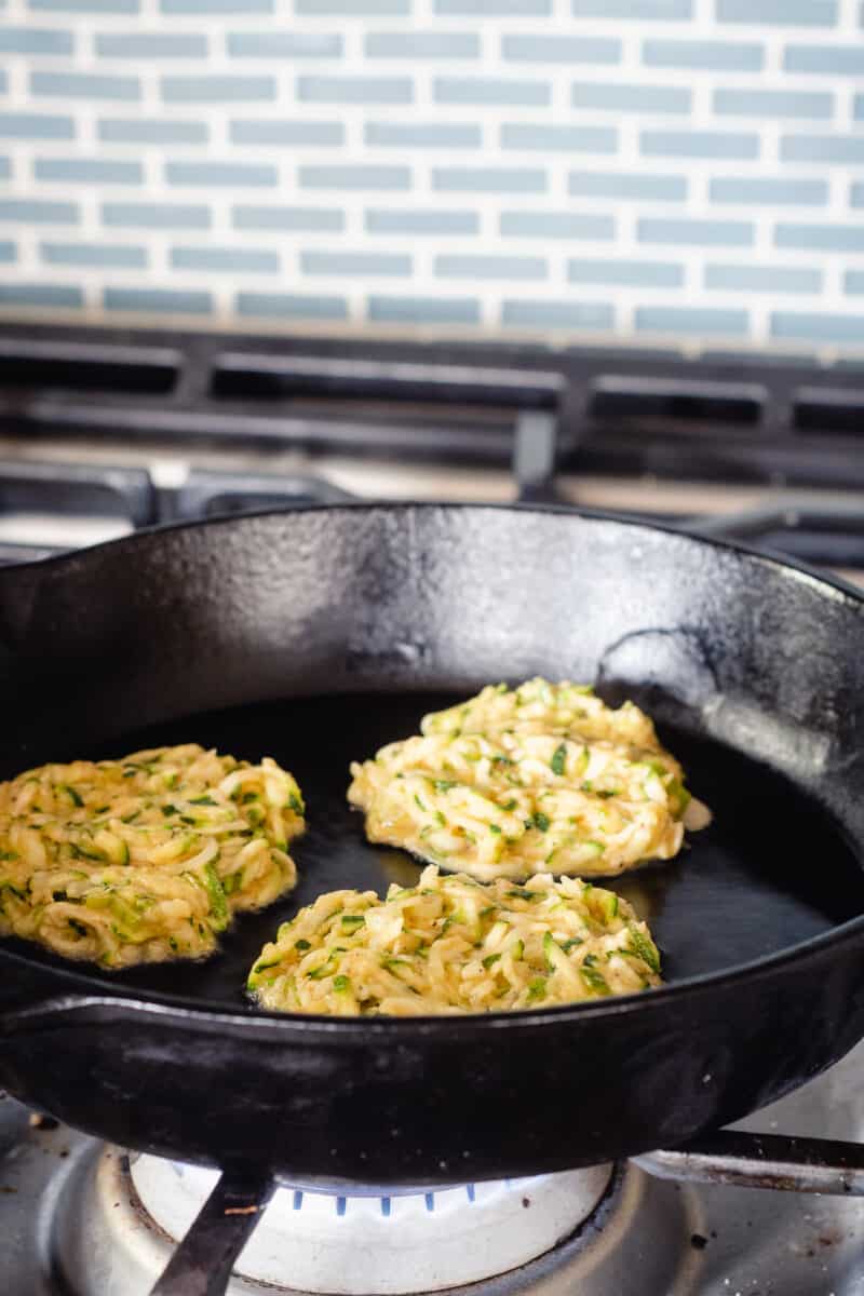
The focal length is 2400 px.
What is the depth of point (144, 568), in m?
0.830
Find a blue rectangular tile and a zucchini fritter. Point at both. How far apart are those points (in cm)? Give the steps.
Blue rectangular tile: pixel (703, 54), depth ≈ 100.0 cm
Zucchini fritter: pixel (454, 947), depth ≈ 68.9 cm
Difference across the image ≈ 35.0 cm
Depth difference = 100.0 − 68.9 = 31.1 cm
Total distance = √(difference across the image² + depth difference²) = √(35.0² + 31.1²) = 46.8 cm
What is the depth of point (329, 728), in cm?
83.1
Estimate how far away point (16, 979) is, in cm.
59.3
